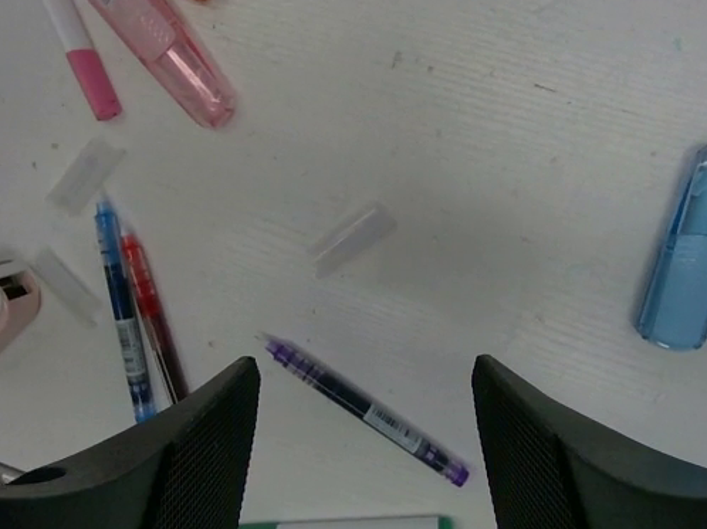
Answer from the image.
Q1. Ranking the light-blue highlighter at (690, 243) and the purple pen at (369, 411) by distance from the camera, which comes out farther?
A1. the purple pen

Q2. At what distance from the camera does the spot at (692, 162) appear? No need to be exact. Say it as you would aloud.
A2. twenty-two centimetres

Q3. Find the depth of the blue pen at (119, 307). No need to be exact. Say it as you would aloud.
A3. twenty-eight centimetres

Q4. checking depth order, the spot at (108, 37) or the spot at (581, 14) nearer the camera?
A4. the spot at (581, 14)

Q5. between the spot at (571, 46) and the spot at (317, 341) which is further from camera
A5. the spot at (317, 341)

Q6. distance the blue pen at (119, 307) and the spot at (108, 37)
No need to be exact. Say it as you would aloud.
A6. thirteen centimetres

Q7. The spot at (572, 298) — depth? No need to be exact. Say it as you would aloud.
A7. twenty-four centimetres

